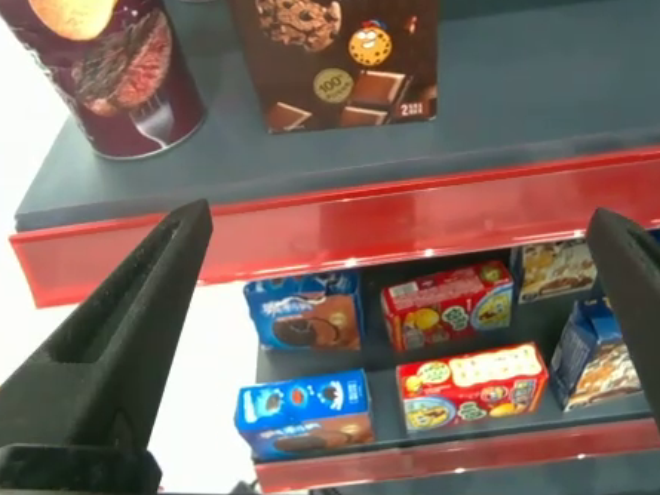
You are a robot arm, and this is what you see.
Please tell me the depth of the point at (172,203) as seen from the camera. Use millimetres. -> 236 millimetres
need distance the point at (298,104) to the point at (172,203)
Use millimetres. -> 77 millimetres
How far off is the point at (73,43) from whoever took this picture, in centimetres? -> 21.3 centimetres
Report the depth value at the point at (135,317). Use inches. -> 3.5 inches
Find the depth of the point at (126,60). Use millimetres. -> 223 millimetres
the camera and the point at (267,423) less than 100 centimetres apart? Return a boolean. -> true
